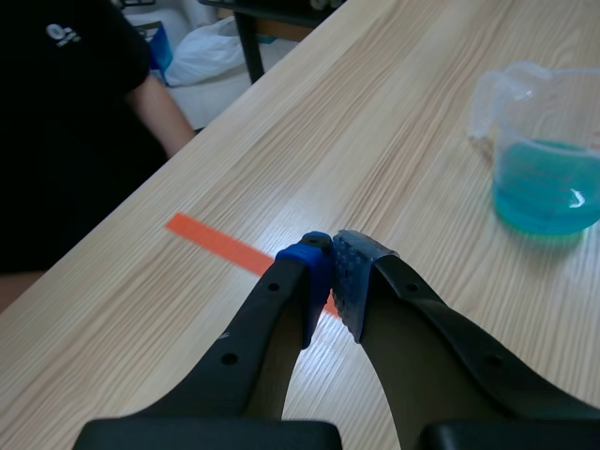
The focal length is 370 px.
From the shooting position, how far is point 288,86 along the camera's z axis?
1.490 ft

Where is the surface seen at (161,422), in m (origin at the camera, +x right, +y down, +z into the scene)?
(-0.017, 0.023, 0.044)

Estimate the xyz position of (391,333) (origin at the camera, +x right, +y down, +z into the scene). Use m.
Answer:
(0.021, 0.025, 0.090)

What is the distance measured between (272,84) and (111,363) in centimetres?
35.7

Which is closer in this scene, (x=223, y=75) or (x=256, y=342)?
(x=256, y=342)

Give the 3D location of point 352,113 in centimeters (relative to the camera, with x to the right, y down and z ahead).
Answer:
(5.5, -13.0, 40.3)

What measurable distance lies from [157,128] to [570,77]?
0.516 metres

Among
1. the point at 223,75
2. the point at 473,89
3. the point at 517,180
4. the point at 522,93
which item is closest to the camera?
the point at 517,180

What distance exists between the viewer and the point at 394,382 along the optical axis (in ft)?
0.297

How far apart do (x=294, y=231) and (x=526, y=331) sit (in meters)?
0.183

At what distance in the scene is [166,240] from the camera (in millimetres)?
331

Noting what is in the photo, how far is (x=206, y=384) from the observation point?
0.197 ft

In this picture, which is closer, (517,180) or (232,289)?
(517,180)

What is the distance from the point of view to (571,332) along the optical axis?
0.232 metres

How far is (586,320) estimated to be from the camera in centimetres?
23.5

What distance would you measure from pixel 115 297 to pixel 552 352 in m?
0.318

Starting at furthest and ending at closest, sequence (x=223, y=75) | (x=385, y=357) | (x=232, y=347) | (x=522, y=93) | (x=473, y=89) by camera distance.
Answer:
(x=223, y=75) > (x=473, y=89) > (x=522, y=93) > (x=385, y=357) > (x=232, y=347)

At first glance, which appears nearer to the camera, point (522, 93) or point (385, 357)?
point (385, 357)

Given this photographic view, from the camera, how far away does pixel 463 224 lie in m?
0.294

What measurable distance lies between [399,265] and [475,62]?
1.425 feet

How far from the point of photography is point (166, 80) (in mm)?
2038

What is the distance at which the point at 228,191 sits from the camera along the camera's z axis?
356 millimetres

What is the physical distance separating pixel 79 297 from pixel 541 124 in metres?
0.395
